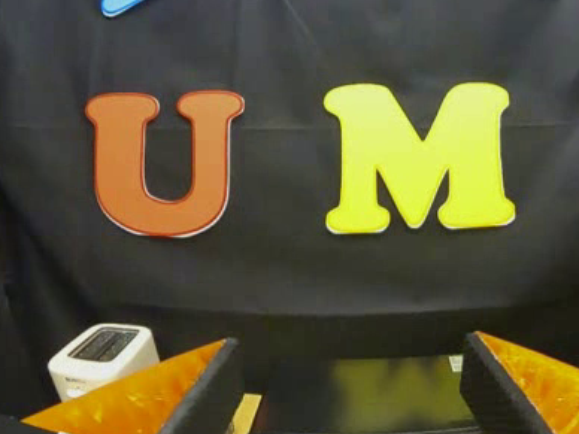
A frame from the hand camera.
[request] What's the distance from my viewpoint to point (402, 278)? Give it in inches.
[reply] ~31 in
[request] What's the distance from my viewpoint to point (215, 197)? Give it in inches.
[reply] ~32 in
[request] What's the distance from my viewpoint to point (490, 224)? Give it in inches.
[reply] ~31 in
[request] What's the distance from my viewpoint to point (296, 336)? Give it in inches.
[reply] ~32 in
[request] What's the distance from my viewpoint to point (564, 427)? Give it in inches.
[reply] ~3 in
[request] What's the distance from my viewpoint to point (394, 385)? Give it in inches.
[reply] ~21 in
